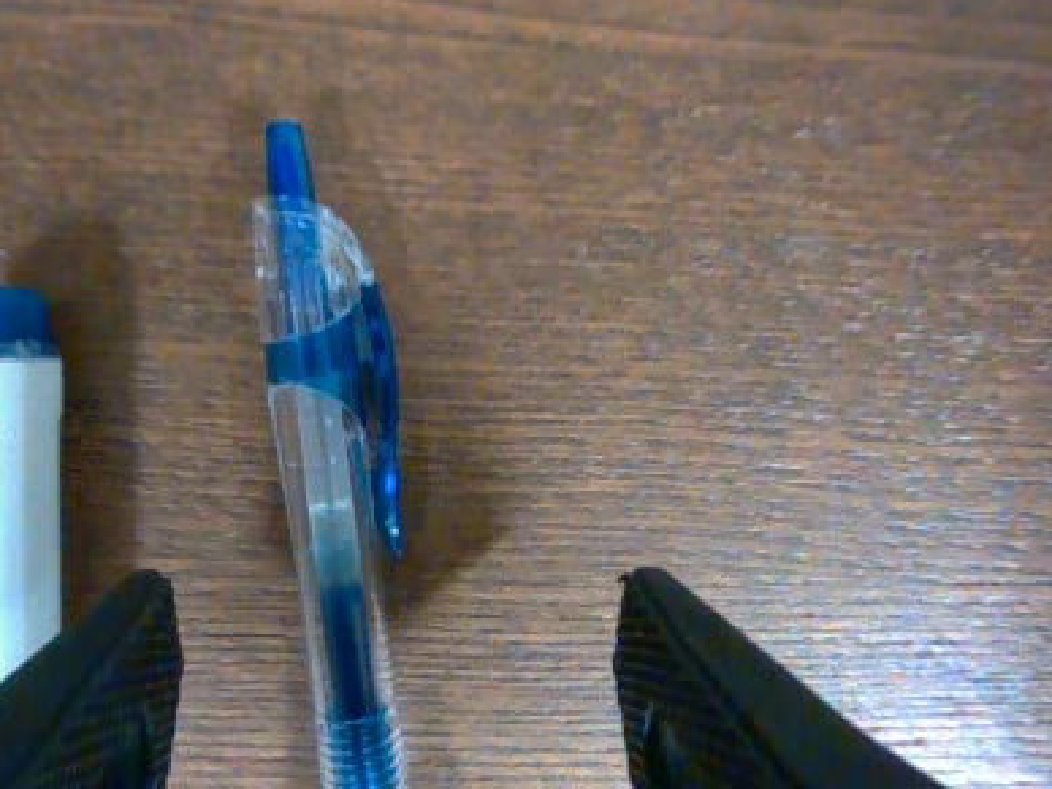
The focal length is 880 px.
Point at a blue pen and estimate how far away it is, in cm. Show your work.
Position in the image: (326, 318)
Endpoints: (281, 460), (397, 447)
Span in the image = sqrt((397 - 281)**2 + (460 - 447)**2) = 117 px
Real span ~ 1.5 cm
Depth = focal length * real span / span in the image = 880 * 1.5 / 117 = 11.3 cm
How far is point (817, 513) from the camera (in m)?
0.118
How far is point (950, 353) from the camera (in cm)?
12.0
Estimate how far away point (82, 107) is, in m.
0.120
